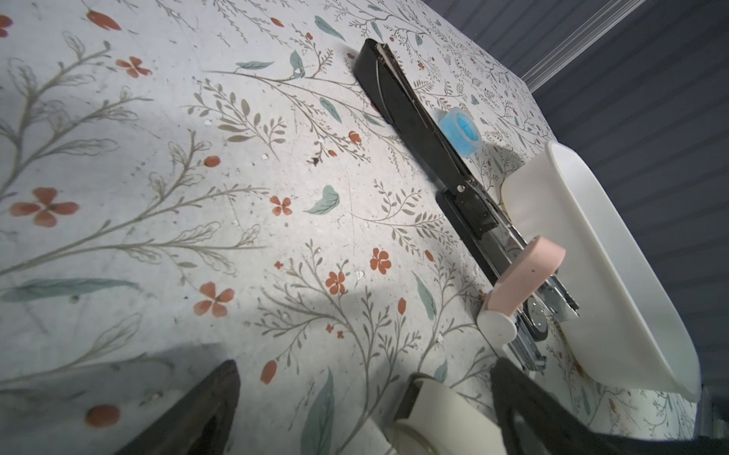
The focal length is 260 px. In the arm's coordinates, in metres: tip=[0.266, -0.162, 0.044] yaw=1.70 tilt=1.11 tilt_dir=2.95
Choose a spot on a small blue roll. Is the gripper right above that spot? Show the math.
Small blue roll: at (456, 125)
Where the gripper would land: (324, 379)
Offset right in the image ≈ 0.125 m
Offset up in the image ≈ 0.222 m
Image right, in the arm's axes = (cos(yaw), sin(yaw)) = (cos(1.70), sin(1.70)) = (-0.129, 0.992)
Image up, in the arm's axes = (-sin(yaw), cos(yaw)) = (-0.992, -0.129)
Move = offset right × image right + offset up × image up = 0.125 × (-0.129, 0.992) + 0.222 × (-0.992, -0.129) = (-0.236, 0.095) m
Goal = tip + move = (0.266, -0.162) + (-0.236, 0.095) = (0.030, -0.067) m
Length of the move = √((-0.236)² + 0.095²) = 0.254 m
Lined up (within 0.02 m)? 0.254 ≥ 0.02, so no
